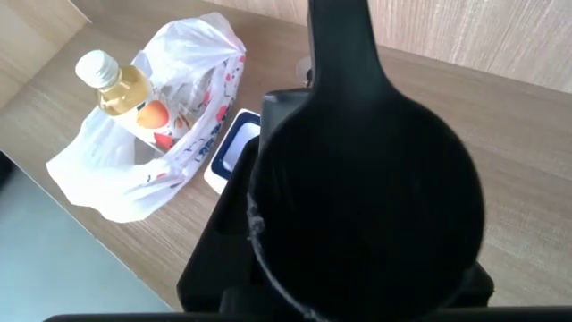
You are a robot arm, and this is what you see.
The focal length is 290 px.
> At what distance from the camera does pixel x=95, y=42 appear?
Along the camera's viewing axis, pixel x=95, y=42 is 65.8 cm out.
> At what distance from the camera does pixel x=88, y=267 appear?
Along the camera's viewing axis, pixel x=88, y=267 is 119.3 cm out.
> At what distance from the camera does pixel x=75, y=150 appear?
Along the camera's viewing axis, pixel x=75, y=150 is 42.8 cm out.
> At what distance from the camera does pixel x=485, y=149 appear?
Along the camera's viewing axis, pixel x=485, y=149 is 38.4 cm out.
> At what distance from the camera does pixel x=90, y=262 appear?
Along the camera's viewing axis, pixel x=90, y=262 is 120.0 cm out.
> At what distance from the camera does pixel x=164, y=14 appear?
Along the camera's viewing axis, pixel x=164, y=14 is 65.6 cm out.
